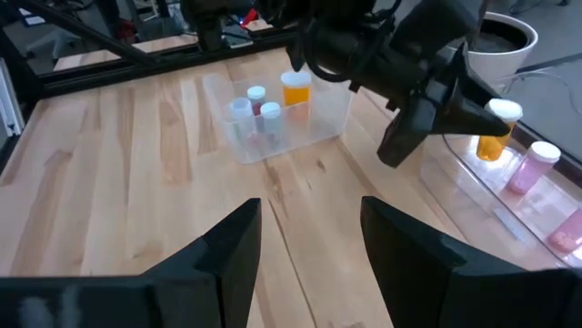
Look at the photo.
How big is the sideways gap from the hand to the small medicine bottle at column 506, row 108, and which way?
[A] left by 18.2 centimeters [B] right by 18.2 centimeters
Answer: [B]
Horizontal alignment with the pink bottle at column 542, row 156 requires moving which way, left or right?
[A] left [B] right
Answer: [B]
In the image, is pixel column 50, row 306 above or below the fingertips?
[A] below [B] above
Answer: [A]
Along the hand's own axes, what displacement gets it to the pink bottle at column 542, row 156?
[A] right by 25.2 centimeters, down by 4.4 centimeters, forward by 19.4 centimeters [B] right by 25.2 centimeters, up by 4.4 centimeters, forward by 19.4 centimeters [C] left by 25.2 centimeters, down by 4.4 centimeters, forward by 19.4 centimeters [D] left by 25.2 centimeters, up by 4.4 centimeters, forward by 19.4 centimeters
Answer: [A]
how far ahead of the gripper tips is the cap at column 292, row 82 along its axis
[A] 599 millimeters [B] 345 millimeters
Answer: [B]
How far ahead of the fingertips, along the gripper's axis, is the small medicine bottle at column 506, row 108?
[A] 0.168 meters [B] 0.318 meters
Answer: [A]
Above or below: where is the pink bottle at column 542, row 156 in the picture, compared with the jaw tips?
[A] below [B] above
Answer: [B]
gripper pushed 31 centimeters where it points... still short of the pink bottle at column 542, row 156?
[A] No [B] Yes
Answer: [A]
